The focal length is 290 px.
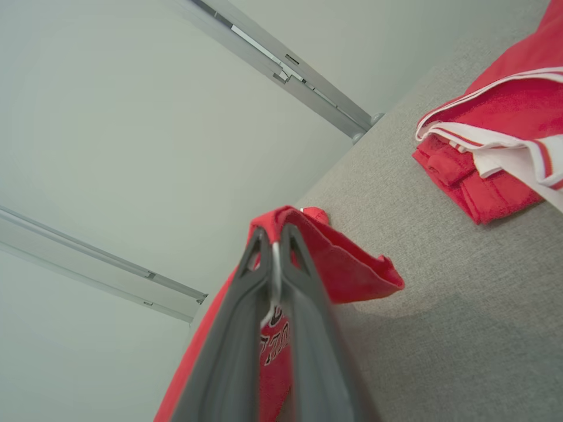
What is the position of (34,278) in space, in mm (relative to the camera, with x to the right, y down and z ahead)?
(-834, 228, 911)

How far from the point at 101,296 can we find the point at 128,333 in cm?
16.4

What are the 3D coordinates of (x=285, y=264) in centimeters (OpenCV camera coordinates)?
(0.1, 1.5, 8.2)

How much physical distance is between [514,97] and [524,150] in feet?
0.129

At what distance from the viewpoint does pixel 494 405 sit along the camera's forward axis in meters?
0.149

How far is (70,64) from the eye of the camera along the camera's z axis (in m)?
0.616

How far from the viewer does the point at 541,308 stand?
0.485 ft

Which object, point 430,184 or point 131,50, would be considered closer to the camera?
point 430,184

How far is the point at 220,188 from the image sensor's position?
0.853 m

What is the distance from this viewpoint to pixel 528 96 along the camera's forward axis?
0.571 feet

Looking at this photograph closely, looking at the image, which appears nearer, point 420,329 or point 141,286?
point 420,329

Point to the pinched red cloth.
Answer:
(354, 269)

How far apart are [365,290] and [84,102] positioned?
803mm

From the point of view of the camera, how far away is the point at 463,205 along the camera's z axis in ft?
0.660

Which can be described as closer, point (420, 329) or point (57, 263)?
point (420, 329)

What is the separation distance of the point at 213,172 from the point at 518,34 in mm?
703

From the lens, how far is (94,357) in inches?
34.85

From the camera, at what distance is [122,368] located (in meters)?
0.914

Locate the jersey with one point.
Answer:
[535, 129]
